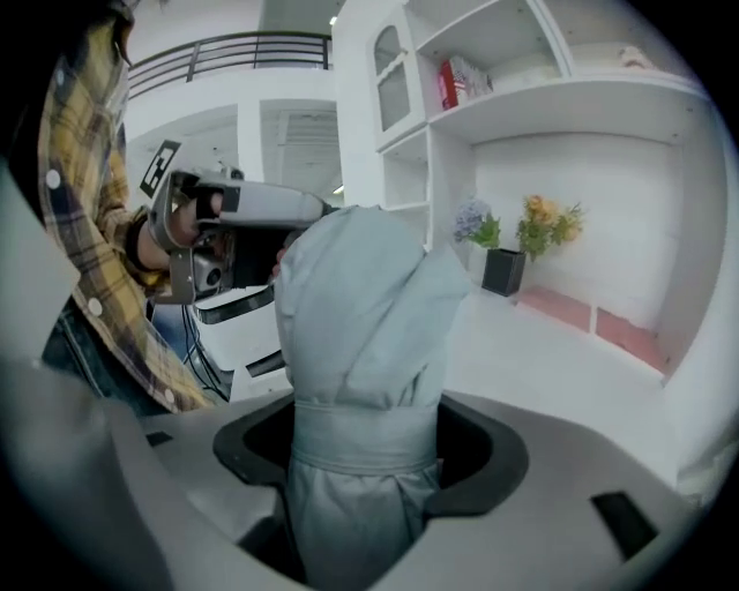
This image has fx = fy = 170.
pixel (353, 202) depth from viewpoint: 1.44 metres
pixel (335, 158) depth: 2.96 metres
the folded grey umbrella at (352, 313) z-depth: 0.08 metres
distance from camera to pixel (455, 372): 0.22 metres
